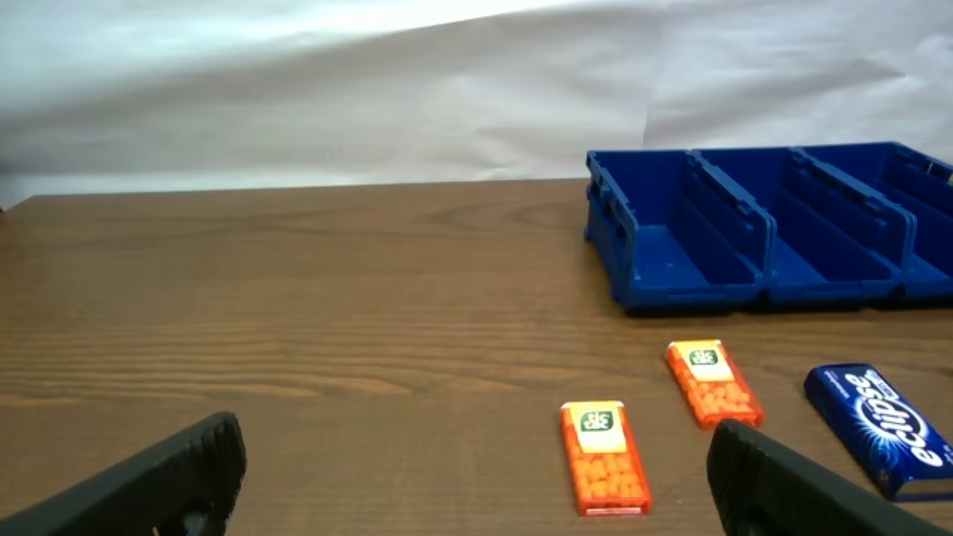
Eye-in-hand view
fingertips—the orange box at column 611, row 483 distance in centimetres? Format: JSON Answer: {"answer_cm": 19}
how far forward must the claw go to be level with the blue candy pack
Answer in centimetres. Format: JSON Answer: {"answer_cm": 13}
Tell me whether the blue candy pack sits left of the fingers. Format: JSON Answer: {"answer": false}
